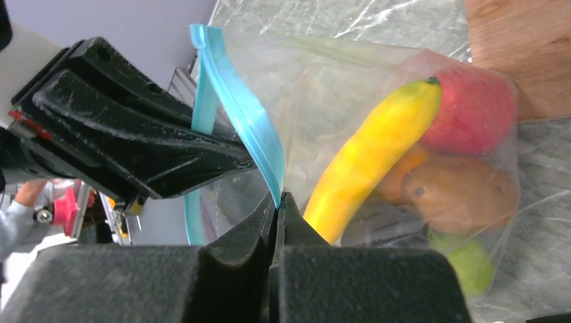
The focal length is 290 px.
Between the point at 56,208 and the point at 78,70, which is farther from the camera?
the point at 56,208

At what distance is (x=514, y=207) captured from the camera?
0.24m

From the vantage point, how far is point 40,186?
1174 millimetres

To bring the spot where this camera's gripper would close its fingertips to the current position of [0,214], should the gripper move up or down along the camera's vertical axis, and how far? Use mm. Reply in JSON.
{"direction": "down", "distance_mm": 188}

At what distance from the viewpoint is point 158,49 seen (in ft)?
2.17

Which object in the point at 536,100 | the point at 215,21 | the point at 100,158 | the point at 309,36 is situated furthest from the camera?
the point at 215,21

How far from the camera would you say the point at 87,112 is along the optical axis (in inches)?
5.99

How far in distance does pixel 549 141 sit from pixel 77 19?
0.73 metres

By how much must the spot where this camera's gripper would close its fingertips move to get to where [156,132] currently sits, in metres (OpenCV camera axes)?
(-0.073, -0.035, 0.022)

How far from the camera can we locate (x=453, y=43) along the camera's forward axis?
293mm

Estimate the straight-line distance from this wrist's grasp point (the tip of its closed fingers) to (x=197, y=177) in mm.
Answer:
82

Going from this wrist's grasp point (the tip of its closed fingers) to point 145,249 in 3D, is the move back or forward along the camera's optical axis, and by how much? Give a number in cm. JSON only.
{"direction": "back", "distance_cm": 11.6}

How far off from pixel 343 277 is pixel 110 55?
195 millimetres

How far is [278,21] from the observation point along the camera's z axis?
475mm

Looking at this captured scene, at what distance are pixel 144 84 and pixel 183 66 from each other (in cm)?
59.3

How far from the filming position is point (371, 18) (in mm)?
359

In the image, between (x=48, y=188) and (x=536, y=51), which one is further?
(x=48, y=188)

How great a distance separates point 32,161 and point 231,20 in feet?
1.53

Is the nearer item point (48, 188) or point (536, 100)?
point (536, 100)

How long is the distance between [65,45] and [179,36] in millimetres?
220

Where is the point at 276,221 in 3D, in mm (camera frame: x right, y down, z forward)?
(-5, 22, 105)

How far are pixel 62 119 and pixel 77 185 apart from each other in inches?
53.02

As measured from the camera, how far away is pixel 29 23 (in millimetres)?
514

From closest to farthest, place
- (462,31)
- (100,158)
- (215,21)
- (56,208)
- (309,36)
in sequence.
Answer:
(100,158), (462,31), (309,36), (215,21), (56,208)

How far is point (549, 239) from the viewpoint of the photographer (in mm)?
234

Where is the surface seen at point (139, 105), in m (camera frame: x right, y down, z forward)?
(-0.092, -0.033, 0.176)

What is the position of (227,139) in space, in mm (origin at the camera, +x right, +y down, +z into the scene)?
(-40, -13, 185)
